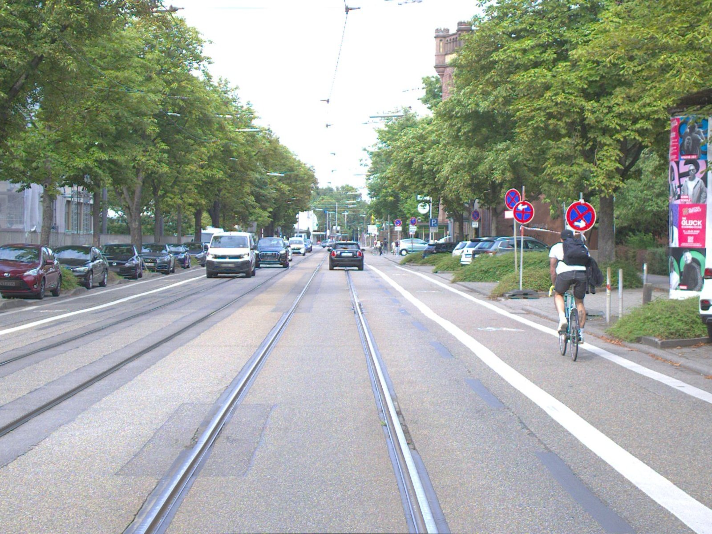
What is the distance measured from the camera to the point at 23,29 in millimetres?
34454

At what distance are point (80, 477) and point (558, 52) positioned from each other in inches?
1375

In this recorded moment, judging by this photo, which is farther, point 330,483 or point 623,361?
point 623,361

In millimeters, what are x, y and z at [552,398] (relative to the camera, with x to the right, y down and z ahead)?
(1926, 1281, 15034)

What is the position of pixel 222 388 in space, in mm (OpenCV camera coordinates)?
(-1347, 1218, 15398)

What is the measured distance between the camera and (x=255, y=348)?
20871mm

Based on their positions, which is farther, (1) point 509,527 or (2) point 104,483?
(2) point 104,483

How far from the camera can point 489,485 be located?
31.0 feet

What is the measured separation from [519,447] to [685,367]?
878cm

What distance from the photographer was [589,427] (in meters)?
12.7

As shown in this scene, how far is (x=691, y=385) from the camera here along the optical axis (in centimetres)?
1674

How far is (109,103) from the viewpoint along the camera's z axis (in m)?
47.2

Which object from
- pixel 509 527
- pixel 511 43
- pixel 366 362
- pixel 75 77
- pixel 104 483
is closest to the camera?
pixel 509 527

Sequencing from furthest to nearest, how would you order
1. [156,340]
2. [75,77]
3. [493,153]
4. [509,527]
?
[493,153], [75,77], [156,340], [509,527]

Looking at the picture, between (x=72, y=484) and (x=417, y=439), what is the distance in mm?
3354

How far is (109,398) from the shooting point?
14.4 meters

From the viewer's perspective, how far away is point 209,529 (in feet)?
26.1

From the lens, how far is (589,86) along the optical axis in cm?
4148

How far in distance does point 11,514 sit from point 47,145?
38975 millimetres

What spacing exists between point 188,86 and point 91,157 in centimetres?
1388

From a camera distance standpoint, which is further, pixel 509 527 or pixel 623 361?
pixel 623 361

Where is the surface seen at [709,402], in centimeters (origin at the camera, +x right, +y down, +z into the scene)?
(346, 132, 1500)

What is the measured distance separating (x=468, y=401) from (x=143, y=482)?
18.1ft
